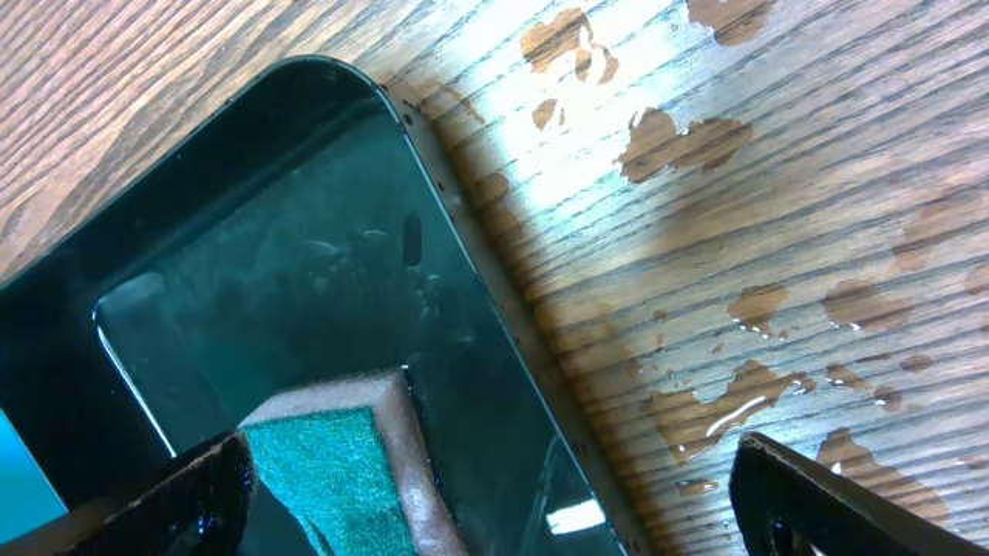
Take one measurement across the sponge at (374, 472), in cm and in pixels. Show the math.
True size ≈ 5.0 cm
Endpoints: (285, 504), (425, 455)
Size in pixels = √((425 − 285)² + (504 − 455)²) = 148 px
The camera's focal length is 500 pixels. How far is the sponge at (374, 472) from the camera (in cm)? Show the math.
Distance = focal length × true size / size in pixels = 500 × 5.0 / 148 = 16.9 cm
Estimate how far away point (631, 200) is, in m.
0.143
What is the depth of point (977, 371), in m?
0.129
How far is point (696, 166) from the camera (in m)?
0.136
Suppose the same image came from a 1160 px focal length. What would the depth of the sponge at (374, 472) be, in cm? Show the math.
Distance = focal length × true size / size in pixels = 1160 × 5.0 / 148 = 39.2 cm
